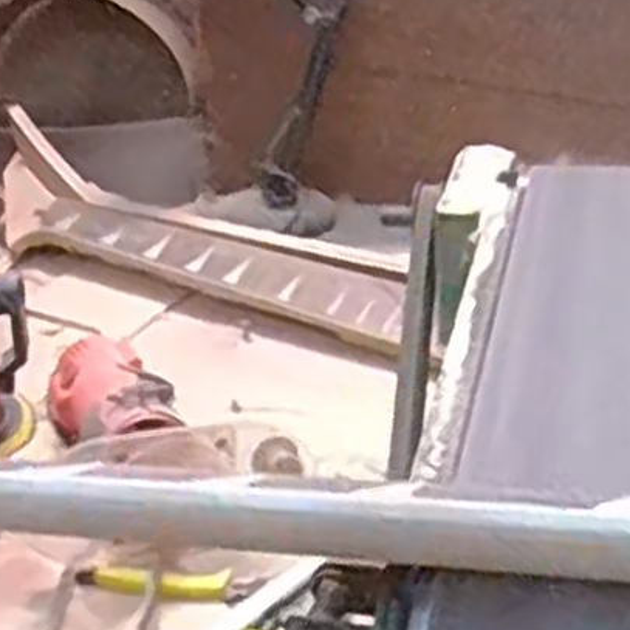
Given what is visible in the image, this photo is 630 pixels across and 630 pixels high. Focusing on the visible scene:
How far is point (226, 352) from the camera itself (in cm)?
105.4

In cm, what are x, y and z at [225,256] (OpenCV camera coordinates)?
(-8.5, -5.6, 110.7)

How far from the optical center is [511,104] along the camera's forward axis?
123.5 cm

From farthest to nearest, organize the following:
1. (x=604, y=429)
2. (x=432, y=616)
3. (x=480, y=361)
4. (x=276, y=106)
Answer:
(x=276, y=106) > (x=480, y=361) > (x=604, y=429) > (x=432, y=616)

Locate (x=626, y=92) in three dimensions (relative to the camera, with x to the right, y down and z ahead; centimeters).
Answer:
(32.0, -23.0, 120.9)

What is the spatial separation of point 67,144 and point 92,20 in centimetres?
16.0

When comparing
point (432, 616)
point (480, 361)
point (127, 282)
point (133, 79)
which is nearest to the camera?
point (432, 616)

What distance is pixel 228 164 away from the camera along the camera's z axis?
4.427 ft

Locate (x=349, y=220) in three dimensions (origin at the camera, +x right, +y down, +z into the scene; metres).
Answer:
(0.039, -0.108, 1.330)

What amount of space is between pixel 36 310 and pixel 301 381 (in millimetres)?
324

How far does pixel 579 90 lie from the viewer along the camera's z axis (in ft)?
3.987

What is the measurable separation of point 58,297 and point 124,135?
0.315m

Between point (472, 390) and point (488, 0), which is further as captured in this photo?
point (488, 0)

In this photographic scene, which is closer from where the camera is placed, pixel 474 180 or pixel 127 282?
pixel 474 180

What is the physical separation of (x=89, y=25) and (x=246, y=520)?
3.893ft

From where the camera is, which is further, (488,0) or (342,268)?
(488,0)

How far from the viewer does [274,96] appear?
4.205 feet

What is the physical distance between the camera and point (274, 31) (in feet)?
4.119

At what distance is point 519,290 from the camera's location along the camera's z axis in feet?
1.691

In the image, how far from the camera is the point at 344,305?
102.4 cm

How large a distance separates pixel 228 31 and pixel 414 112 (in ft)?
0.775

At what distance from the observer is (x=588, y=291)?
51.2 centimetres
